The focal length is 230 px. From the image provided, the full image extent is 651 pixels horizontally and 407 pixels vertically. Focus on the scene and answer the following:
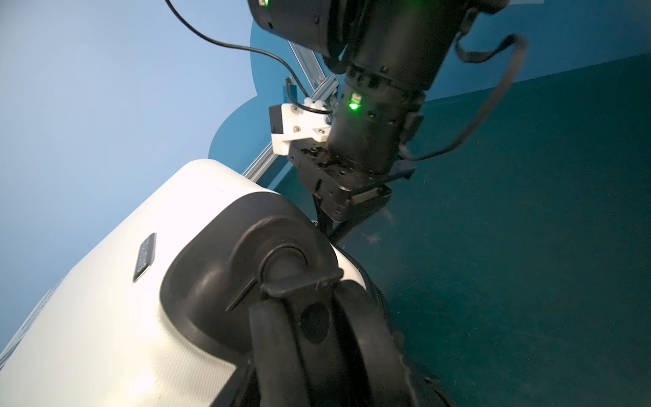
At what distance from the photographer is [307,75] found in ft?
1.97

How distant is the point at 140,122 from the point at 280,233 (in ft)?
1.66

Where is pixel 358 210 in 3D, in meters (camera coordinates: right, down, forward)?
(0.024, -0.003, 0.149)

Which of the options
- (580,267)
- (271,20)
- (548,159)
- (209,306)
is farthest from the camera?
(548,159)

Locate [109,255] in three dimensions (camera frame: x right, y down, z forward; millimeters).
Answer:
(-188, 33, 200)

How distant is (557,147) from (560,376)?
0.764 feet

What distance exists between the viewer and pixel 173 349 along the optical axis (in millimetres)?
102

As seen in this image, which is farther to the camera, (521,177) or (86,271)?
(521,177)

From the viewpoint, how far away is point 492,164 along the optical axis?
297 mm

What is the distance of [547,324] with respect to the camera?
0.610 ft

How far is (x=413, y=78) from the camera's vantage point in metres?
0.12

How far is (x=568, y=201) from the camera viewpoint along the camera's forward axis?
229 mm

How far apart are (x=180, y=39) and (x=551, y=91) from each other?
643 millimetres

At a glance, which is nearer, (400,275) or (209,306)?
(209,306)

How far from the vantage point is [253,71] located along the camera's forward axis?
1.827 ft

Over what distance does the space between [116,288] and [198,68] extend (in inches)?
19.43

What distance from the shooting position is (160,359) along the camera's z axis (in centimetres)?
9.9

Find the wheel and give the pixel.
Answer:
[314,324]
